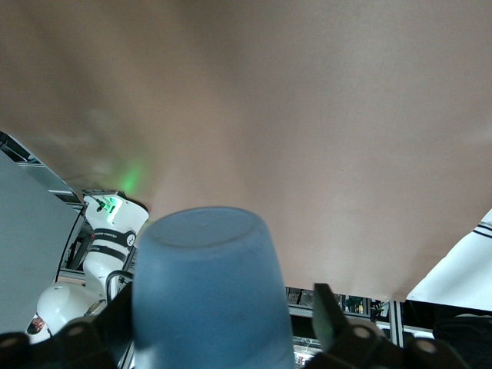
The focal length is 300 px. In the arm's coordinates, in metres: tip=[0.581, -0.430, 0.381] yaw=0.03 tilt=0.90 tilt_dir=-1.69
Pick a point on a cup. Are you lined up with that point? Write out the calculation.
Cup: at (207, 292)
Where the gripper would land, going straight down: above the image
Offset right in the image: about -0.004 m
Offset up in the image: about 0.049 m (measured in the arm's xy plane; from this camera angle, the point appears below the landing spot)
Image right, in the arm's axes = (cos(yaw), sin(yaw)) = (cos(0.03), sin(0.03)) = (1.000, 0.030)
Image up, in the arm's axes = (-sin(yaw), cos(yaw)) = (-0.030, 1.000)
Move = offset right * image right + offset up * image up = -0.004 * (1.000, 0.030) + 0.049 * (-0.030, 1.000) = (-0.005, 0.049) m
New position = tip + move = (0.581, -0.430) + (-0.005, 0.049) = (0.576, -0.381) m
Length of the move = sqrt((-0.005)^2 + 0.049^2) = 0.049 m
Lined up (within 0.02 m)? 0.049 >= 0.02, so no
